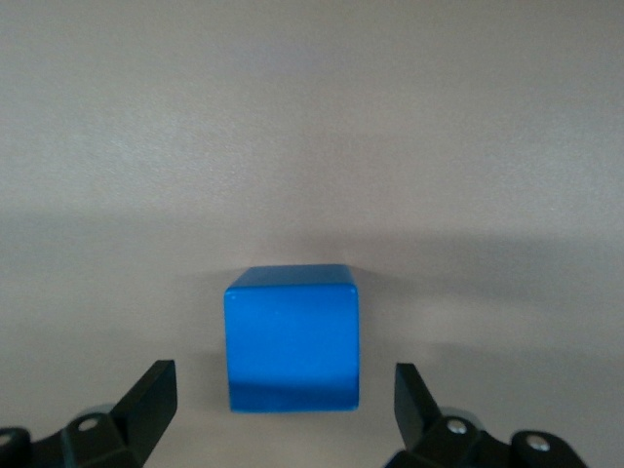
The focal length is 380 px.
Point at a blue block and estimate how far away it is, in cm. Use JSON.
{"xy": [291, 316], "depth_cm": 13.7}
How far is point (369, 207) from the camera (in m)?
0.181
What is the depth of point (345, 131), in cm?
17.8
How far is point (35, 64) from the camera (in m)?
0.180
